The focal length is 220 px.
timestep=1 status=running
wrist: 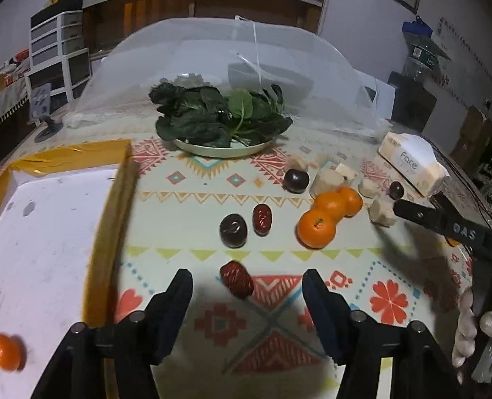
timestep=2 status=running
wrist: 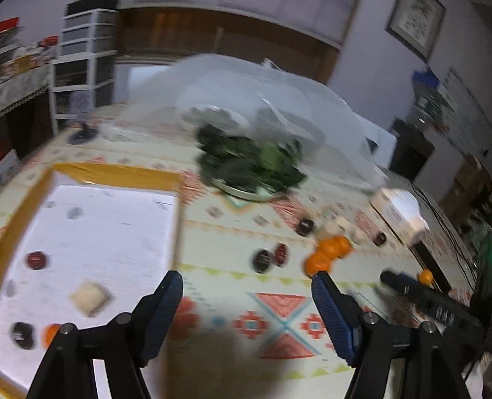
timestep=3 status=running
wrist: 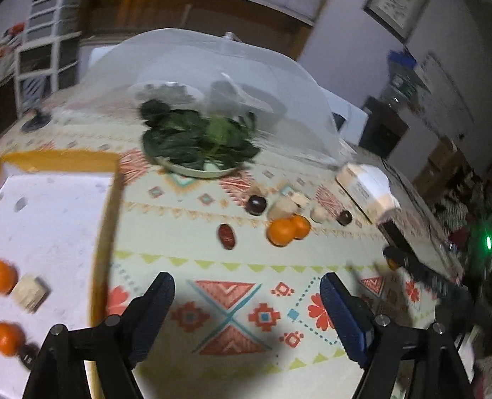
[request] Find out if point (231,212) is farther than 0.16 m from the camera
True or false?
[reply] True
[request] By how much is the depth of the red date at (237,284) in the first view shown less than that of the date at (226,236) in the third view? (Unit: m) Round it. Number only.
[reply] 0.09
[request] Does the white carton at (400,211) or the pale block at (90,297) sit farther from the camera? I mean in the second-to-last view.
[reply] white carton
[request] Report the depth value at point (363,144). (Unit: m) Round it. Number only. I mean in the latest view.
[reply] 1.46
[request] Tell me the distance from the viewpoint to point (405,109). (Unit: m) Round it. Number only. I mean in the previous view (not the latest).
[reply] 1.33
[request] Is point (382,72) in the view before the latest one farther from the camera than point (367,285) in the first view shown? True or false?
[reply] True
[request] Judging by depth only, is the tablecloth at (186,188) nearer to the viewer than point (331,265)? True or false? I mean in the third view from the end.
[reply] False
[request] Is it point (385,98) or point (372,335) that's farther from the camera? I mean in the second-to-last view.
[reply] point (385,98)
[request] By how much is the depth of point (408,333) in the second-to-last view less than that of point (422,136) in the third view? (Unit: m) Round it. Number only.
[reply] 1.69
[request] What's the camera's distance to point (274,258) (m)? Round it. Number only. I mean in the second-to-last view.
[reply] 0.28
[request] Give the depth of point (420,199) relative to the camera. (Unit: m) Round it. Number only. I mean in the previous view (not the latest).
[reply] 0.68
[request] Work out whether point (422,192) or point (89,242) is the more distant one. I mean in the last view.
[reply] point (422,192)
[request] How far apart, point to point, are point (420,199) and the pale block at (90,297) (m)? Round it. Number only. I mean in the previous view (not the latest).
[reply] 1.01
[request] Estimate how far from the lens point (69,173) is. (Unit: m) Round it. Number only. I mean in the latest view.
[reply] 0.24
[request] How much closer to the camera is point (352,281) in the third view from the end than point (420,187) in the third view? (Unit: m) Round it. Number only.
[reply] 1.97
